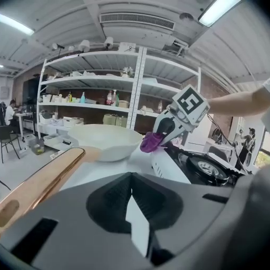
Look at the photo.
depth from camera for the cloth located at (151, 141)
Tell me briefly. Answer: Close to 23.5 centimeters.
Pixel (185, 173) or pixel (90, 95), which one's closer? Answer in a sentence. Answer: It's pixel (185, 173).
How far is pixel (164, 71) beyond pixel (163, 146) as seen from the camera? Tell me briefly. Answer: Approximately 93.6 centimeters.
Estimate the real-world distance between pixel (90, 95) and the cloth located at (151, 141). Tell me briefly. Answer: 190.1 centimeters
Work out how far pixel (180, 136) is from the camera's viewpoint. Answer in a sentence. Answer: It's about 129.5 centimeters away.
what is distance of pixel (64, 83) to the camera
Answer in a sentence. Answer: That's 107.5 centimeters.
Tell me how far it is between pixel (163, 146) and pixel (180, 136). Tell me briefly. Answer: Roughly 122.8 centimeters in a straight line.
Looking at this photo, what's the depth of pixel (124, 80)? Answer in a sentence. Answer: Its depth is about 95.7 centimeters.
